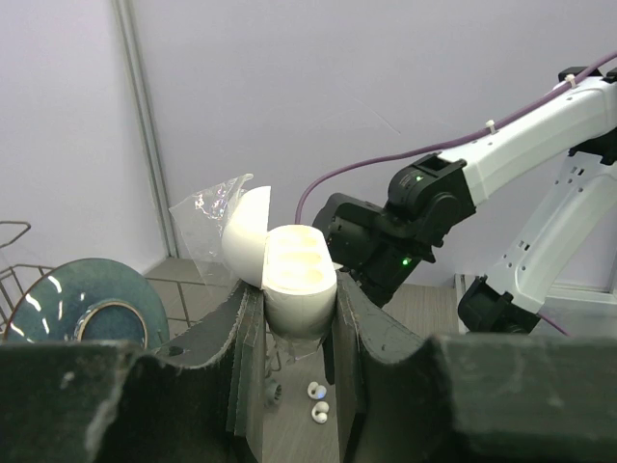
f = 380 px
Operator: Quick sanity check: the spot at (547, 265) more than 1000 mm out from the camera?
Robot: No.
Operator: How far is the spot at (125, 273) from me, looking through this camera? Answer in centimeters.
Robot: 50.1
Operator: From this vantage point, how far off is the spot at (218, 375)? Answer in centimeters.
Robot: 5.6
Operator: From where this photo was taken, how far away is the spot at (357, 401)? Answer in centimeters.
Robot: 6.8
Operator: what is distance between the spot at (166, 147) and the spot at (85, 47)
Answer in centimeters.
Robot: 25.8
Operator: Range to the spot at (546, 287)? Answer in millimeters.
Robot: 458
